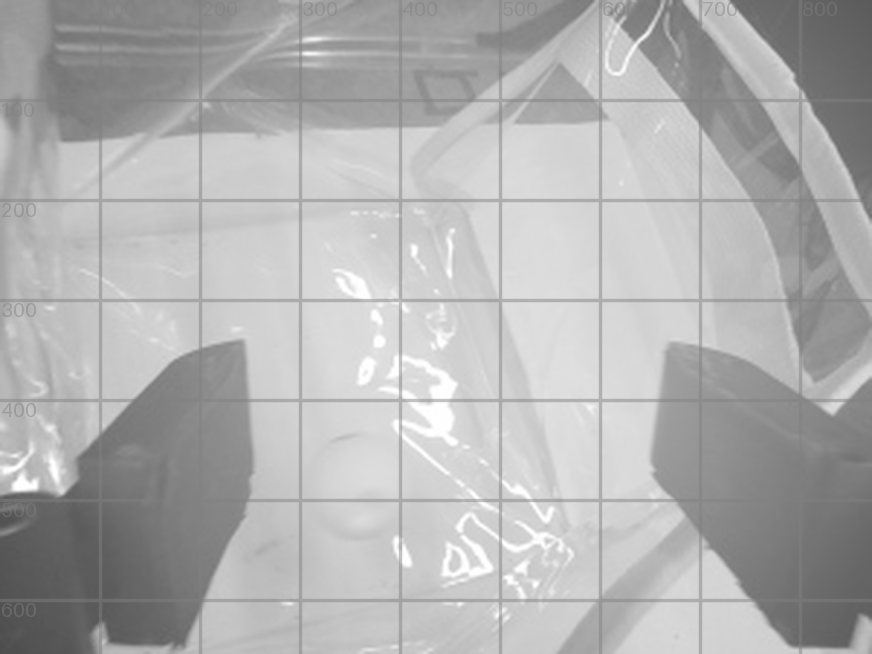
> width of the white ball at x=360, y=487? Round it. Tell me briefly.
In reality, the white ball at x=360, y=487 is 5 cm wide.
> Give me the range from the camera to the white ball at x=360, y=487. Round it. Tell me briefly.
Measured from the camera, the white ball at x=360, y=487 is 31 cm away.
